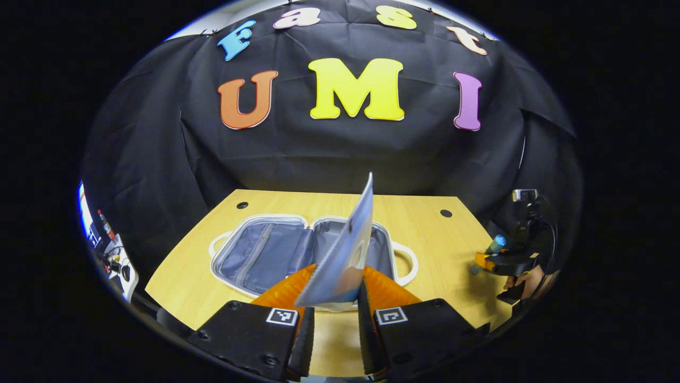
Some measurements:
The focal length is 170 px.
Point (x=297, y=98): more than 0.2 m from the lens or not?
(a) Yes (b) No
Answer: a
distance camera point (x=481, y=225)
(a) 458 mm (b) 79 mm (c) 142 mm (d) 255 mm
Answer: a
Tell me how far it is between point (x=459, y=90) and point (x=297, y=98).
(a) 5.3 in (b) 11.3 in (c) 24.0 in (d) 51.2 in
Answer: c
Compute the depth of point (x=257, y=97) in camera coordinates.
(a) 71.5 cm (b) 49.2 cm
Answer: b
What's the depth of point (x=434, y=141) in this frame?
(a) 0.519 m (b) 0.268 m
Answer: a
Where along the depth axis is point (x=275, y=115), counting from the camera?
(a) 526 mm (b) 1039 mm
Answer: a
